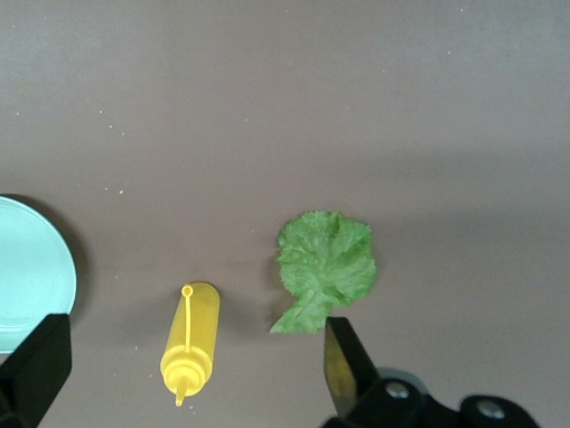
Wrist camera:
Before grasping the yellow squeeze bottle, what lateral and vertical alignment move is needed? Answer in mm. Digits only. Use signs: + is right and up.

-26, -137

With 680 mm more along my pointing direction, would I still be short of the lettuce?

No

Should the end effector go left or right so it's aligned with the lettuce?

right

